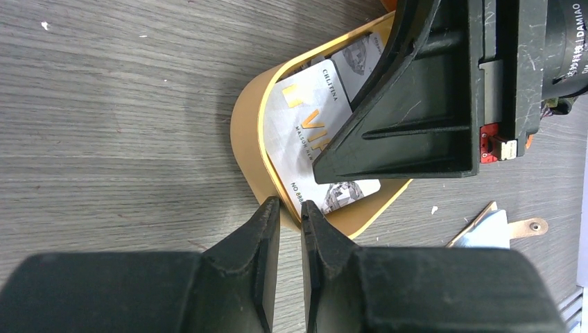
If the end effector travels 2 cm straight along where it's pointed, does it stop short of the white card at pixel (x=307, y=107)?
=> yes
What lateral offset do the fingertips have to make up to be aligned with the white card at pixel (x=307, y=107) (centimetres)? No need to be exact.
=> The lateral offset of the white card at pixel (x=307, y=107) from the gripper fingertips is 1 cm to the right.
